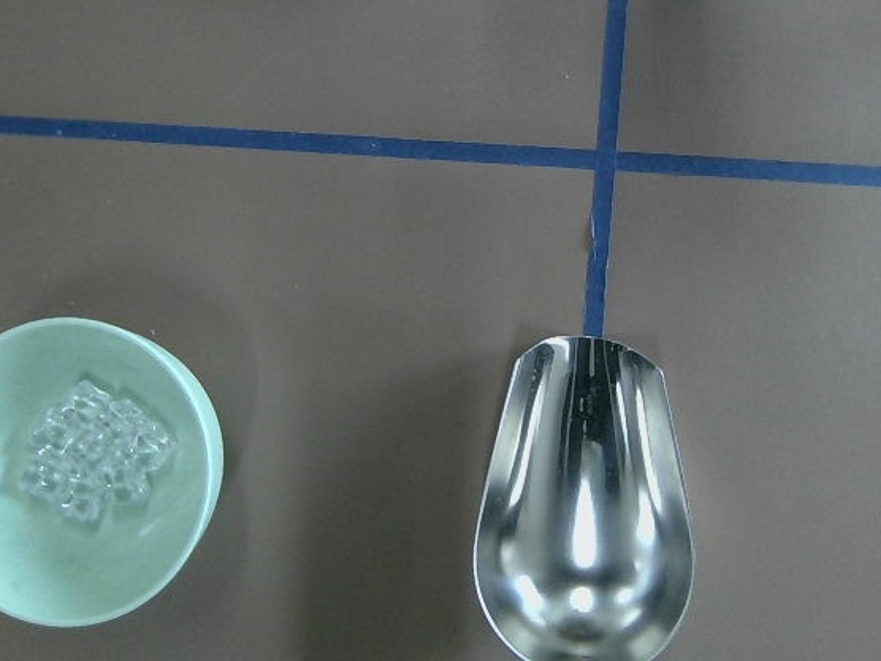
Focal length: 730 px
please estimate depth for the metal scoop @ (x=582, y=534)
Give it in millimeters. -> Looks like 338 millimetres.
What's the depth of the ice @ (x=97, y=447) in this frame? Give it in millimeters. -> It's 374 millimetres away.
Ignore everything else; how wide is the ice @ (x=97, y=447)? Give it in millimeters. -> I'd put it at 65 millimetres.
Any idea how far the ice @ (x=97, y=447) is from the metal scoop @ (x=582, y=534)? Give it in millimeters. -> They're about 248 millimetres apart.
